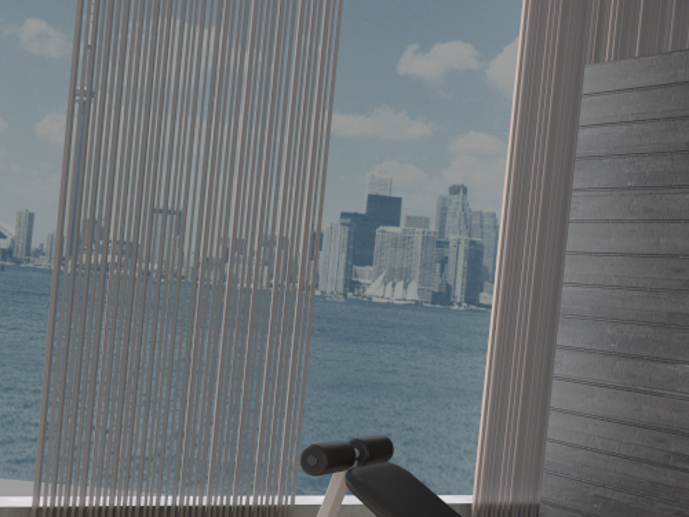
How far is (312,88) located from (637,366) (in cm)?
164

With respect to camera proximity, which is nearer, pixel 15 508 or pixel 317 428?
pixel 15 508

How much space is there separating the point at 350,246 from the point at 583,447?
29.4 meters

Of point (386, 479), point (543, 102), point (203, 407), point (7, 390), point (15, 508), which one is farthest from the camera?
point (7, 390)

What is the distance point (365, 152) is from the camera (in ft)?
113

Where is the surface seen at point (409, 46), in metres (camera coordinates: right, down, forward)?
(1.79, -5.86, 34.46)

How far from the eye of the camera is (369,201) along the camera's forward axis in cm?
3430

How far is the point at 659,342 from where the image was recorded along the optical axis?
455 centimetres

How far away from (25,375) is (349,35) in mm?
13084

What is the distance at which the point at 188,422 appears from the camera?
4.60m

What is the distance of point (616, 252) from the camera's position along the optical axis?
4.77 metres

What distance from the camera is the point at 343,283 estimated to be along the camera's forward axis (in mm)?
34181

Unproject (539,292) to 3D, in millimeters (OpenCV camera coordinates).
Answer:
(869, 157, 5539)

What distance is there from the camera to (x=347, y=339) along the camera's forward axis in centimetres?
3417

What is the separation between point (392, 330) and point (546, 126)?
28816 mm

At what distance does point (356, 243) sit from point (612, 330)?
29520 mm

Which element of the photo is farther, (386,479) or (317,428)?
(317,428)

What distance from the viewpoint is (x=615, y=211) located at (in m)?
4.80

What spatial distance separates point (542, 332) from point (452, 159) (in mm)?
29110

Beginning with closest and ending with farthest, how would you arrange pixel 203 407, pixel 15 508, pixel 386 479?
pixel 386 479
pixel 15 508
pixel 203 407

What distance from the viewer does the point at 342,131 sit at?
34.3 metres

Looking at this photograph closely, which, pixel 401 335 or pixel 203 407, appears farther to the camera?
pixel 401 335

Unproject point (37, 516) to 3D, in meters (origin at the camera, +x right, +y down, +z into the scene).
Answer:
(-1.11, 0.93, 4.31)
